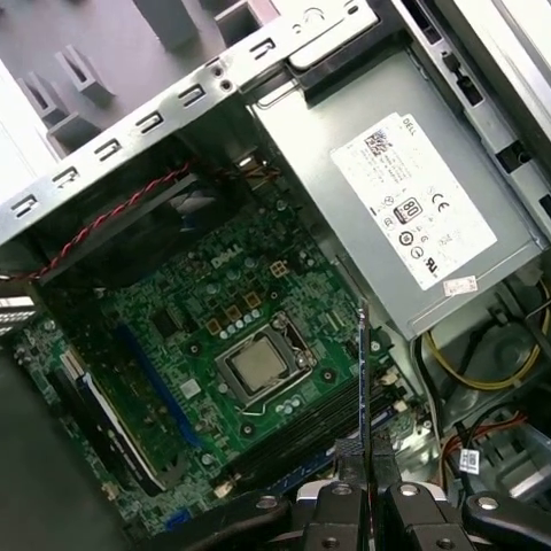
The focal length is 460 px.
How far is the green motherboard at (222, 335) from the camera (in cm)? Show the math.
Physical size ≈ 24.2 cm
Endpoints: (70, 433), (332, 265)
Size in the image = sqrt((332 - 70)^2 + (433 - 265)^2) = 311 px
Depth = focal length * physical size / size in the image = 460 * 24.2 / 311 = 35.8 cm
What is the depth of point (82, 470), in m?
0.345
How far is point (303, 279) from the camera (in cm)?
35.4
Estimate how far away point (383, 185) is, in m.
0.214
